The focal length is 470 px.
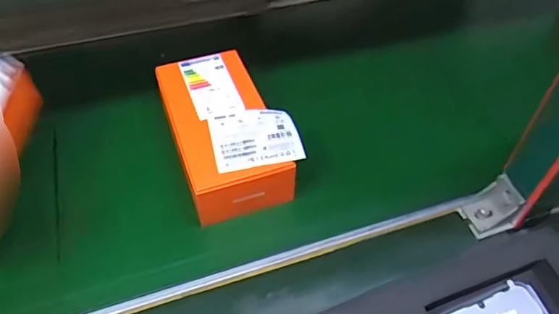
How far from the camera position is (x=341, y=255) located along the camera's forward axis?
1.483ft

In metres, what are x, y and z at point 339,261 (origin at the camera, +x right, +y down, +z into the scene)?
(0.056, 0.099, 0.448)

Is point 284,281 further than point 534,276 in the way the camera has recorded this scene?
Yes

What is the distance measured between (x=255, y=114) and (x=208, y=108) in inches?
1.97

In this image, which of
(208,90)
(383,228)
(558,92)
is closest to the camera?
(558,92)

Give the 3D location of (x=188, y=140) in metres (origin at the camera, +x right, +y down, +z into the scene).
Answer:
(-0.088, -0.016, 0.461)

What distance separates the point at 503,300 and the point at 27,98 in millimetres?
443

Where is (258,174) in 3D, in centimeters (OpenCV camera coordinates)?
(-2.0, 1.7, 45.1)

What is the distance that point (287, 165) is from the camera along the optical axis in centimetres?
45.7

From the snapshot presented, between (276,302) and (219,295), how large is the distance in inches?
2.03

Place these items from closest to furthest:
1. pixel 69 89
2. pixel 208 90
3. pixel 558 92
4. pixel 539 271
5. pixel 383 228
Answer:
pixel 539 271, pixel 558 92, pixel 383 228, pixel 208 90, pixel 69 89

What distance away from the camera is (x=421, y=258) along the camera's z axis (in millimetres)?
445

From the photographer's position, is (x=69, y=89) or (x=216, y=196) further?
(x=69, y=89)

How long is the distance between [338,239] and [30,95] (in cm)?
32.9

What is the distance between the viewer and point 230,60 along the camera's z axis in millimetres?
553

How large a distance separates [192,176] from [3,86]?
18.8cm

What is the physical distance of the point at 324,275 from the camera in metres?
0.436

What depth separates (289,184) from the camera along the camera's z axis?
47.2cm

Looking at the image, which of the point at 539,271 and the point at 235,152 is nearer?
the point at 539,271

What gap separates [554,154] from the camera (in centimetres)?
42.0

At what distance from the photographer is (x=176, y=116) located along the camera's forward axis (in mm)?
486

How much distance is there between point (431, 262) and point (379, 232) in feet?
0.180

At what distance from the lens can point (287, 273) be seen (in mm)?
436
